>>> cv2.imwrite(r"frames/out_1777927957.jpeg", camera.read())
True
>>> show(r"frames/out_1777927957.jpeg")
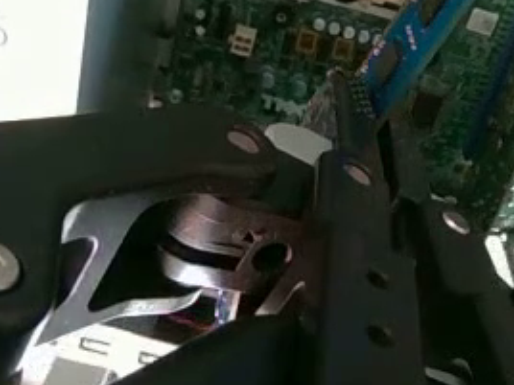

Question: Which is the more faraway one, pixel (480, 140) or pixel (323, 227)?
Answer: pixel (480, 140)

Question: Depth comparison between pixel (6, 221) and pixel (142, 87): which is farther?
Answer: pixel (142, 87)

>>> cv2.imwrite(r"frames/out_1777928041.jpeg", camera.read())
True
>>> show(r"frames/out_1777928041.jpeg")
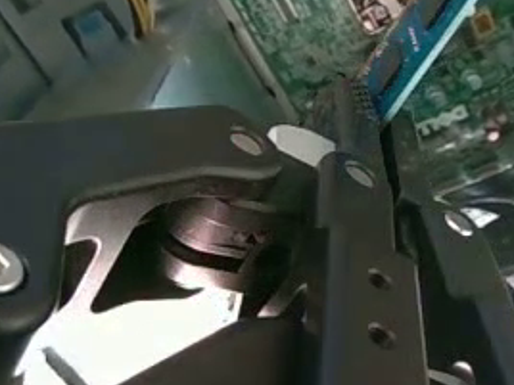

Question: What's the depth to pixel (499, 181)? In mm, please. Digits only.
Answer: 332

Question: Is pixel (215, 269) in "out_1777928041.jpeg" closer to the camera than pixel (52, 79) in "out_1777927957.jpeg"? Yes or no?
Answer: yes

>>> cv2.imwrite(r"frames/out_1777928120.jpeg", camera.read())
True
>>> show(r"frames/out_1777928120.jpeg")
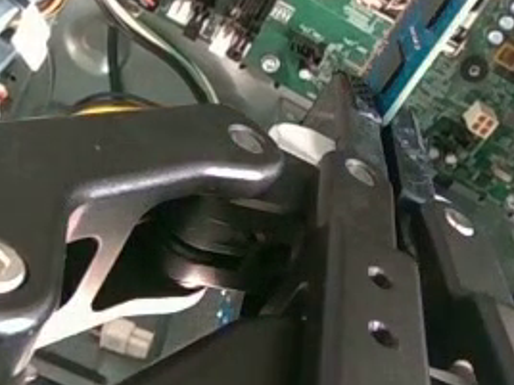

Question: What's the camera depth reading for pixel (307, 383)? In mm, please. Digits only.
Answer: 78

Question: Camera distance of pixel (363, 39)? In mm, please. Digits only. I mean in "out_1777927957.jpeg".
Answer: 364

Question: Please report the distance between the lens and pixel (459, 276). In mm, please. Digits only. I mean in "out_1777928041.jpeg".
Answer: 110

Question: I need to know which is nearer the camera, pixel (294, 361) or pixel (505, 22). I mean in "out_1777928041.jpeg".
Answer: pixel (294, 361)

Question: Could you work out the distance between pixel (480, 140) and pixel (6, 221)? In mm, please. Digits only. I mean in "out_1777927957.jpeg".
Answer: 325

